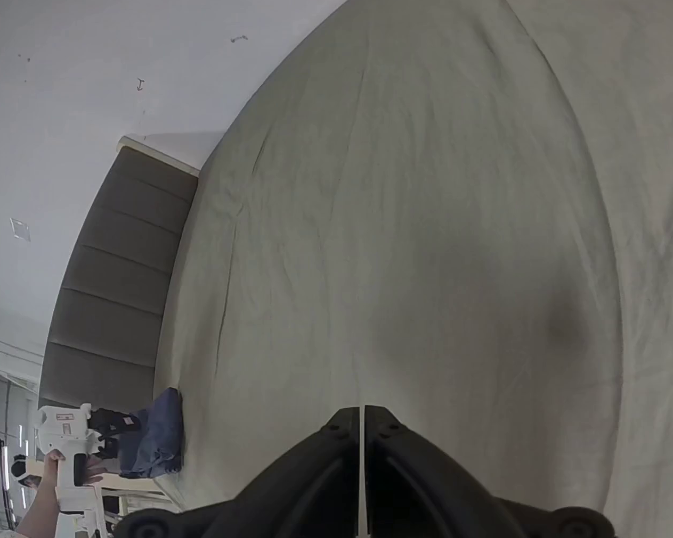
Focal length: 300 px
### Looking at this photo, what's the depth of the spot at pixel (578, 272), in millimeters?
127

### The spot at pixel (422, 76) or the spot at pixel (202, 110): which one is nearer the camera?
spot at pixel (422, 76)

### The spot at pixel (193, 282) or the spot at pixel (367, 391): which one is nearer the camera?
spot at pixel (367, 391)

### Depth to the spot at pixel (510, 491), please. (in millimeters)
112

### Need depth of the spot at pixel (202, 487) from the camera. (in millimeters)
364

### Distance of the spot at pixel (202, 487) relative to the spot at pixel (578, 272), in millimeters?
539

